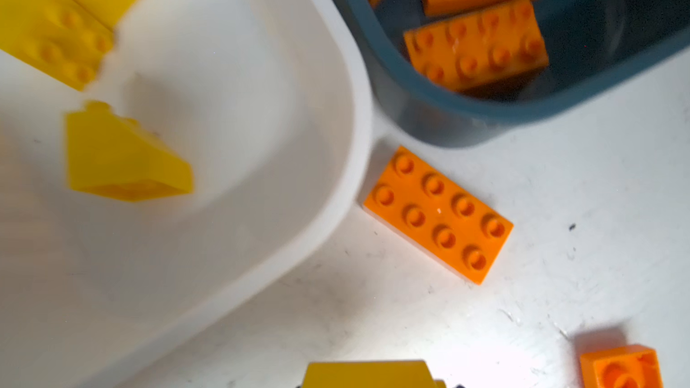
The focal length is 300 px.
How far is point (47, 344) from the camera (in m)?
0.11
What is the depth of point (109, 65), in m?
0.15
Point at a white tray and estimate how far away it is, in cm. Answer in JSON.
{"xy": [86, 280], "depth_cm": 14.2}
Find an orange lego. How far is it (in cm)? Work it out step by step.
Position in the image: (423, 205)
Opposite edges: (381, 176), (496, 256)
Span in the image = sqrt((496 - 381)^2 + (256 - 176)^2) = 140 px
Real span: about 6.3 cm
Distance = focal length * real span / span in the image = 300 * 6.3 / 140 = 13.5 cm
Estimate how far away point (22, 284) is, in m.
0.12
